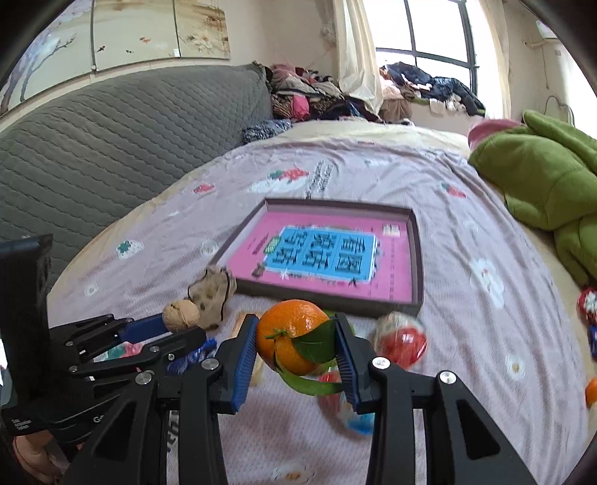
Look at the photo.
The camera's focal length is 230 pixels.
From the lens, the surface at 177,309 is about 15.9 cm away.
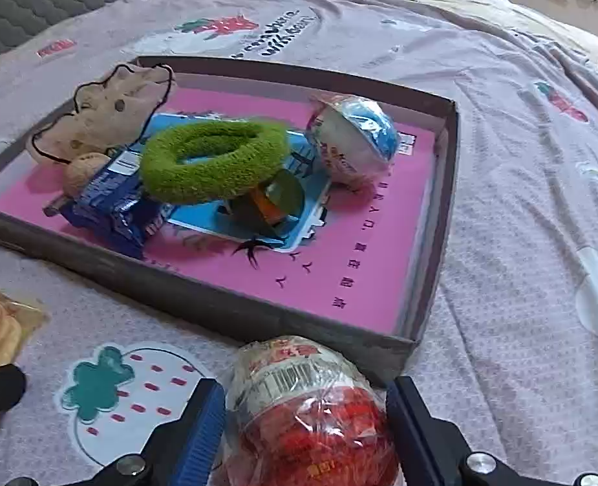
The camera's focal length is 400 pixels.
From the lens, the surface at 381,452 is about 9.7 cm away.
